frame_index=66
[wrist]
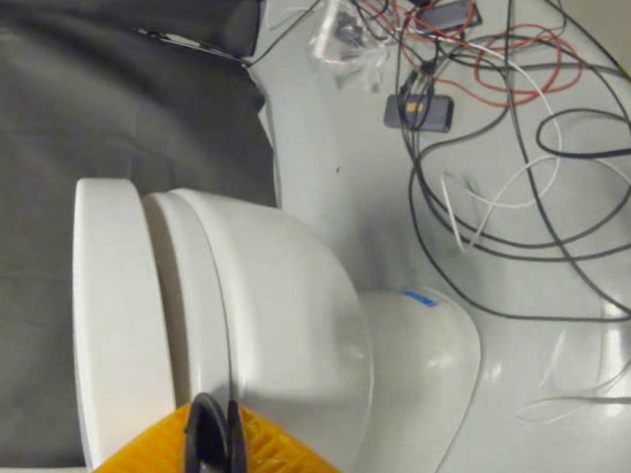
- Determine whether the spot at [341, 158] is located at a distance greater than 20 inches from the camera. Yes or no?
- Yes
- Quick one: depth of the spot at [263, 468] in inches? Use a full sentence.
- The depth of the spot at [263, 468] is 3.5 inches.
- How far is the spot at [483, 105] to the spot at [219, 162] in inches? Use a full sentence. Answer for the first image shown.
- The spot at [219, 162] lies at a distance from the spot at [483, 105] of about 23.5 inches.
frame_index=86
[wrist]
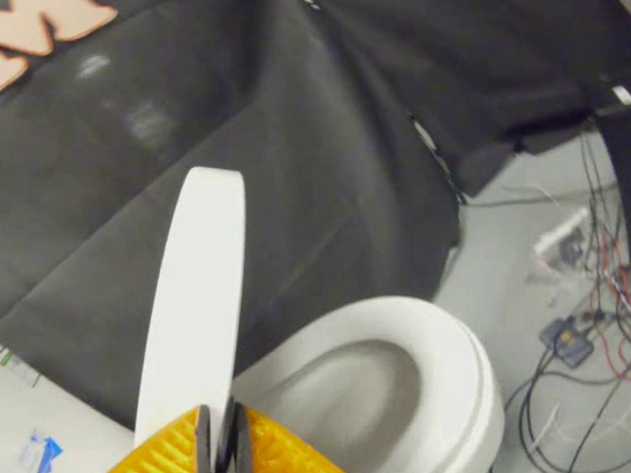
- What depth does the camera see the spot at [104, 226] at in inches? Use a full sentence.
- From the viewpoint of this photo, the spot at [104, 226] is 23.6 inches away.
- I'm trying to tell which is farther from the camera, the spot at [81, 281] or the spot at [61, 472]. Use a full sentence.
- Of the spot at [81, 281] and the spot at [61, 472], the more remote from the camera is the spot at [81, 281].
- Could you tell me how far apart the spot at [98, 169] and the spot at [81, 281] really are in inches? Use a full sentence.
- The segment joining the spot at [98, 169] and the spot at [81, 281] has a length of 9.4 inches.
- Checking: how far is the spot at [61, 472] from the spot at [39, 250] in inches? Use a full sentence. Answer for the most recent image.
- As the crow flies, the spot at [61, 472] to the spot at [39, 250] is 17.6 inches.
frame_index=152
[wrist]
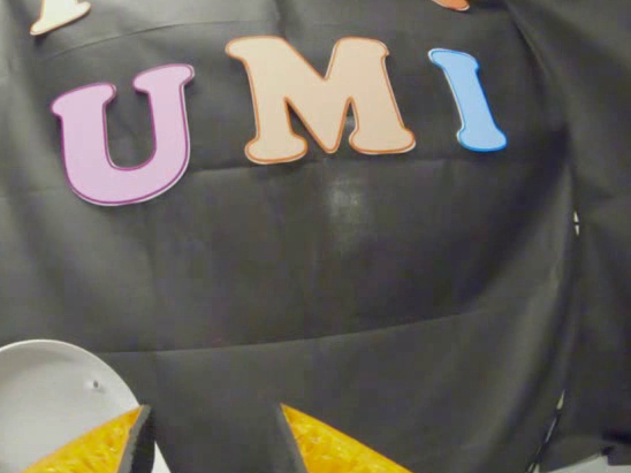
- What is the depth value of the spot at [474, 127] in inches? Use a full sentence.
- As far as I can tell, the spot at [474, 127] is 29.3 inches from the camera.
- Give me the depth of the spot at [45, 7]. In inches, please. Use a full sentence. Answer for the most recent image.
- The range from the camera to the spot at [45, 7] is 21.8 inches.
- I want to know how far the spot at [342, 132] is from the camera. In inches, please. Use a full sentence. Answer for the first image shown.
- The estimated depth of the spot at [342, 132] from the camera is 25.5 inches.
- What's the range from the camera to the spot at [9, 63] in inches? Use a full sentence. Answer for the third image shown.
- Along the camera's viewing axis, the spot at [9, 63] is 21.9 inches out.
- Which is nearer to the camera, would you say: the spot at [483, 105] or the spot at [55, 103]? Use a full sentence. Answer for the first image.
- Comparing how far the spot at [483, 105] and the spot at [55, 103] are from the camera, the nearer is the spot at [483, 105].
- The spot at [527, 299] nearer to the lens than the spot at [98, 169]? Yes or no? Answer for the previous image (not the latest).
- No
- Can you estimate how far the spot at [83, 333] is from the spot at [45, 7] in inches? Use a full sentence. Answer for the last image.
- As the crow flies, the spot at [45, 7] to the spot at [83, 333] is 34.5 inches.
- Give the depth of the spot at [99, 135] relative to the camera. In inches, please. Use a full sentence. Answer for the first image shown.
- From the lens, the spot at [99, 135] is about 27.6 inches away.
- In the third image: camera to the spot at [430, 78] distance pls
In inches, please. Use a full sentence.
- From where the picture was taken, the spot at [430, 78] is about 28.8 inches away.
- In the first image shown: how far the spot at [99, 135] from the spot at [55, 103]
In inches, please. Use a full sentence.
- The spot at [99, 135] and the spot at [55, 103] sit about 5.6 inches from each other.
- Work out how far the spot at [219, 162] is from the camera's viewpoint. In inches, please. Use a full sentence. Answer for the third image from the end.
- The range from the camera to the spot at [219, 162] is 32.7 inches.
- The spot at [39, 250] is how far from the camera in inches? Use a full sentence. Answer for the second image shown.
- The spot at [39, 250] sits 20.8 inches from the camera.
